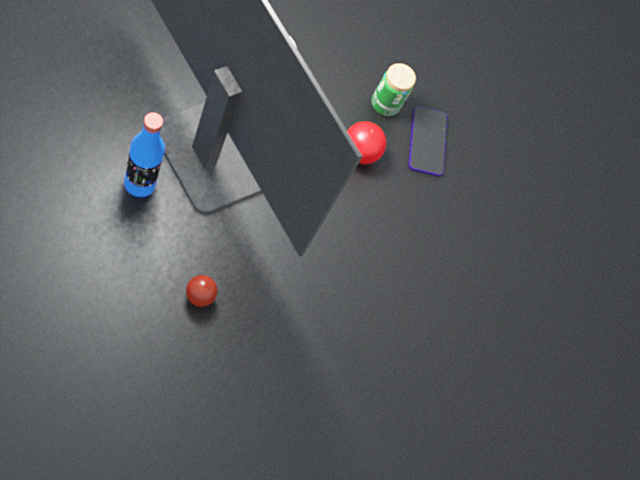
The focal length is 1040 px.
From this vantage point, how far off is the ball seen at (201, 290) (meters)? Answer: About 1.85 meters.
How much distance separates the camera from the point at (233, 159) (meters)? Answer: About 2.03 meters.
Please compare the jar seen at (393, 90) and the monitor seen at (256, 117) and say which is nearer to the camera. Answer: The monitor.
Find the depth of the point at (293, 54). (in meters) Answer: About 1.57 meters.
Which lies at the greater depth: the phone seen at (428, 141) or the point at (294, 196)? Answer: The phone seen at (428, 141).
